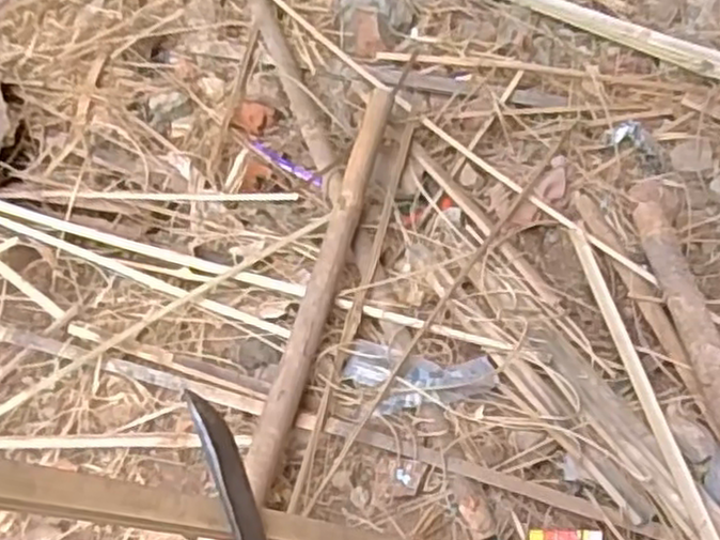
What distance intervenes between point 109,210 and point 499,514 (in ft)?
2.126

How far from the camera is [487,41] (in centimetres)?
119.8

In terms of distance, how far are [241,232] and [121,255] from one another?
0.159 metres

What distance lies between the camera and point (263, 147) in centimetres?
114.5

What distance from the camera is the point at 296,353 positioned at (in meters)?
0.857

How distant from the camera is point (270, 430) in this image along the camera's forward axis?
0.809 metres

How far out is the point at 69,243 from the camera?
102.4cm

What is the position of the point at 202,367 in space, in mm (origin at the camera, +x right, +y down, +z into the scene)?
(-188, 122, 927)

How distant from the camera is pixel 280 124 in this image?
3.804 ft

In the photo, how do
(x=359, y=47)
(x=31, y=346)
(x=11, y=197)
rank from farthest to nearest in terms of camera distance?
(x=359, y=47)
(x=11, y=197)
(x=31, y=346)

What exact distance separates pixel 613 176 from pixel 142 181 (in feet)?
2.082

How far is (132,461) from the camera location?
862mm

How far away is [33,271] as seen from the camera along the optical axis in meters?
1.020

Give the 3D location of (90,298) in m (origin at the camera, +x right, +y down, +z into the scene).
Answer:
(-0.354, 0.045, 1.039)

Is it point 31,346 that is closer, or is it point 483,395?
point 483,395

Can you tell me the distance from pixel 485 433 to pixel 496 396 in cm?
4.7

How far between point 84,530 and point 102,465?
81 mm

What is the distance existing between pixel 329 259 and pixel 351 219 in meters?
0.064

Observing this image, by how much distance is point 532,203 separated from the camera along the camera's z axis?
1001 millimetres

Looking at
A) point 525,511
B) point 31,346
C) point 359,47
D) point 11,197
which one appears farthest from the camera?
point 359,47

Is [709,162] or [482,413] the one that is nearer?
[482,413]

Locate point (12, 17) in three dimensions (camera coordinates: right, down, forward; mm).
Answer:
(-537, -380, 1297)
